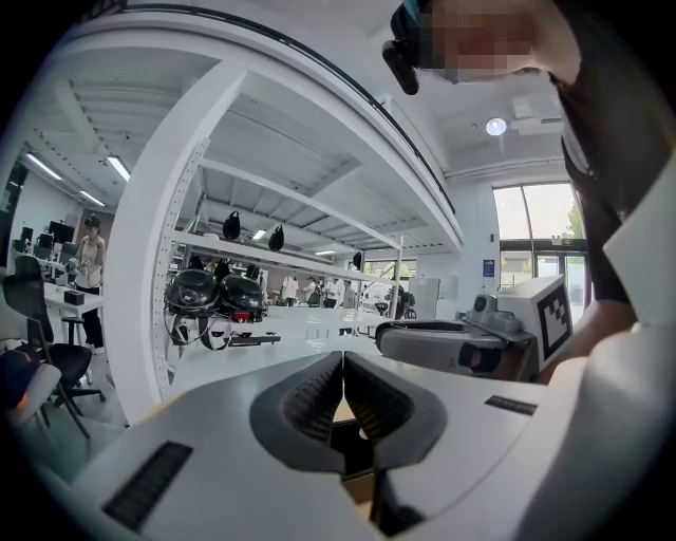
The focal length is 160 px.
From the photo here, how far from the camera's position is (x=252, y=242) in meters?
4.39

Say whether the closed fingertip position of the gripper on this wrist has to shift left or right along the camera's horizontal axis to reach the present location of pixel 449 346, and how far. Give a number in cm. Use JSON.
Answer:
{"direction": "right", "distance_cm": 8.4}

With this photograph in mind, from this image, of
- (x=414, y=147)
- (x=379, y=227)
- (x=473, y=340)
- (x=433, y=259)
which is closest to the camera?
(x=473, y=340)

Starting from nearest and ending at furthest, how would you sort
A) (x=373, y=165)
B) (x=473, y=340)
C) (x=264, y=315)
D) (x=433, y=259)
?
(x=473, y=340) < (x=264, y=315) < (x=373, y=165) < (x=433, y=259)

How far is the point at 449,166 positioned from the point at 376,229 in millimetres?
2858

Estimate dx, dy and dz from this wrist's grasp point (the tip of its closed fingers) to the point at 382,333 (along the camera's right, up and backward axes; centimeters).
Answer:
(3.5, -0.7, -4.2)

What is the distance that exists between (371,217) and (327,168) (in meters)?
1.50

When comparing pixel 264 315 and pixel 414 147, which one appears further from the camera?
pixel 414 147

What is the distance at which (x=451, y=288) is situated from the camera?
11.592 ft

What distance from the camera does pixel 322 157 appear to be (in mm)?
1735

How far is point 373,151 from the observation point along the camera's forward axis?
1295mm

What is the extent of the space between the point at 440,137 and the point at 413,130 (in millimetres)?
1102

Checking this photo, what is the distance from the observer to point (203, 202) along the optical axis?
1.00 m

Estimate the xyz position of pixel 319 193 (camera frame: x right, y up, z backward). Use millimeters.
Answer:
(-304, 1174, -2215)

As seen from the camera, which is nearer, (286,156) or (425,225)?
(286,156)

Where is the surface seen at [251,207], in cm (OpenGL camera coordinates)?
(-75.3, 56.0, -121.1)

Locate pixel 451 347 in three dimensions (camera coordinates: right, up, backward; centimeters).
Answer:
(9.4, -6.2, -11.2)

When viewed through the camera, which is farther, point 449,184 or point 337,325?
point 449,184

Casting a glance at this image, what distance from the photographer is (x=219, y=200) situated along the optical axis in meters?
1.07

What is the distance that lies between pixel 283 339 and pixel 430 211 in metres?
2.62

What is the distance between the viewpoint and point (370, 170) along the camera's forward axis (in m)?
1.56

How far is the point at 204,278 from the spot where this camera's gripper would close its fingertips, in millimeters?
1012

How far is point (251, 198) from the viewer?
103.6 centimetres

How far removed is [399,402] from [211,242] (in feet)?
3.07

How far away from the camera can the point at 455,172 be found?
10.986 ft

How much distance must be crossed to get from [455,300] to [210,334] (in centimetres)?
448.1

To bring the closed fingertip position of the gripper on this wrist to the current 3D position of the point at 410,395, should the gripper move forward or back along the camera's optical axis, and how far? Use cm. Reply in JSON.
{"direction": "back", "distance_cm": 5.3}
